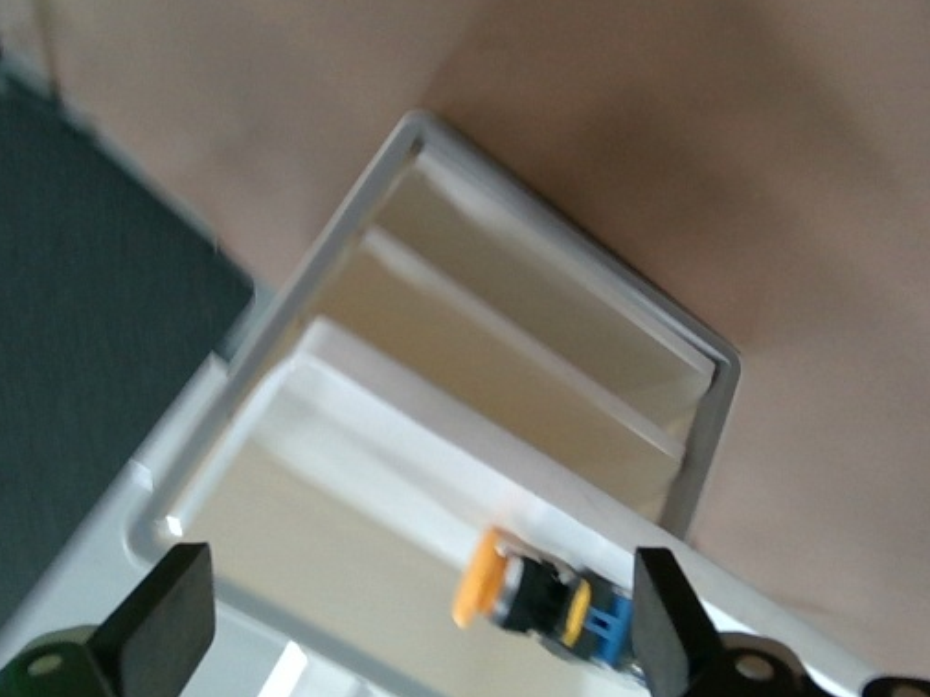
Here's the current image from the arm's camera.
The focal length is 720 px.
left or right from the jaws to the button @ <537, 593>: Right.
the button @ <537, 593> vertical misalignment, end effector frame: Down by 1.6 inches.
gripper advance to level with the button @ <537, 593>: 3.0 inches.
